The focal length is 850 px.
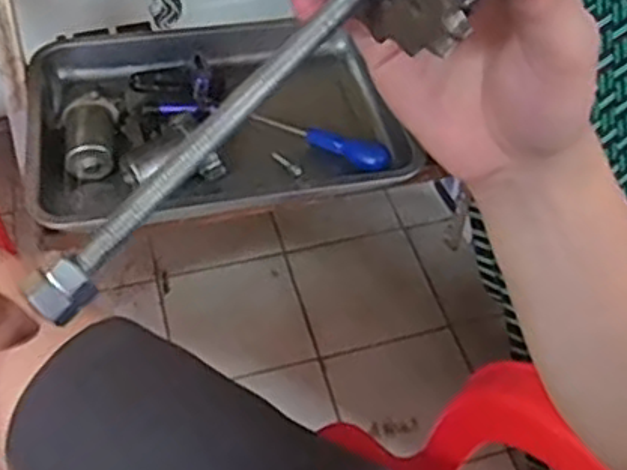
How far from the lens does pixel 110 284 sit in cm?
129.1

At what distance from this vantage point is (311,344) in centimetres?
122.6

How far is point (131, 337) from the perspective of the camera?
632 millimetres

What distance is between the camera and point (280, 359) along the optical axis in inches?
47.93

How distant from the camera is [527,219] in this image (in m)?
0.338

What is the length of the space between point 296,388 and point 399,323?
0.166m

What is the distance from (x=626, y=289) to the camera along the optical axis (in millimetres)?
376

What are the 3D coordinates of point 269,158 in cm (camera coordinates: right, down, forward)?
(-4.6, -8.3, 90.0)

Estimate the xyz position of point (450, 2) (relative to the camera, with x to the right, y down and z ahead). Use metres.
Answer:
(0.035, -0.059, 0.209)

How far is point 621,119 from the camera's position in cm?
80.8

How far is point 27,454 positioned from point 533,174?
1.396ft

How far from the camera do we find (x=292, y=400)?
1175 mm

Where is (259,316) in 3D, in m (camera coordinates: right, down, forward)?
(-0.078, 0.115, 1.264)

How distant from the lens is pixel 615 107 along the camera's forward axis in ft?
2.596
